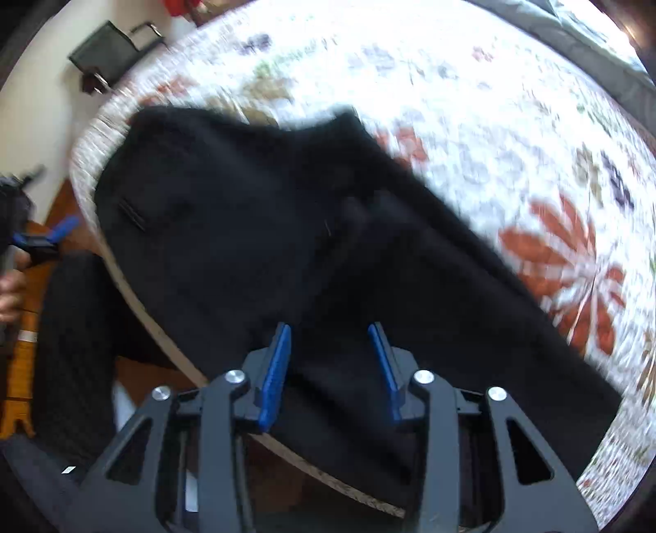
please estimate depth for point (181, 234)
8.0 in.

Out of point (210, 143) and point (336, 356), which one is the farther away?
Point (210, 143).

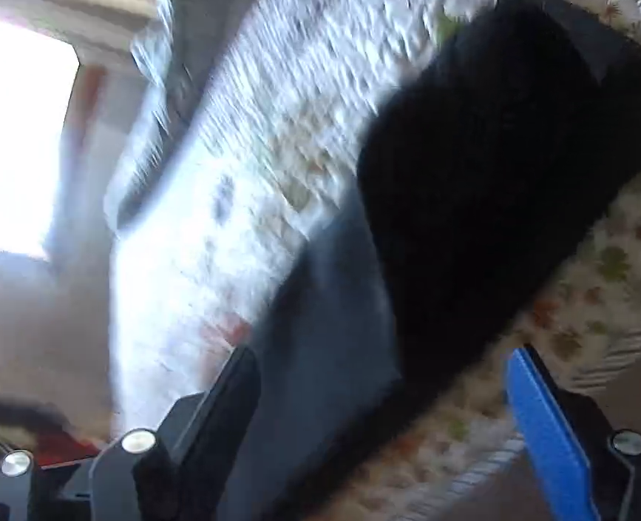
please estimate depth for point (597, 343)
4.9 in.

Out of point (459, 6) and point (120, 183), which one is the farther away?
Point (120, 183).

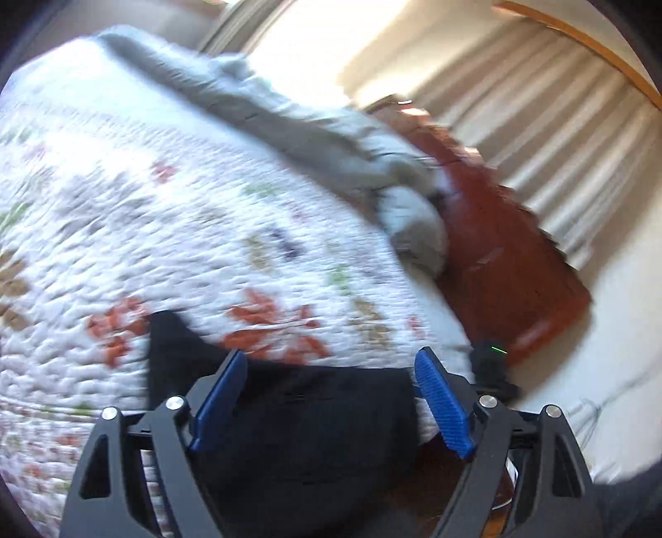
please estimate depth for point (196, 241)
13.2 in.

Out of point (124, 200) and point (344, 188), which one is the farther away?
Point (344, 188).

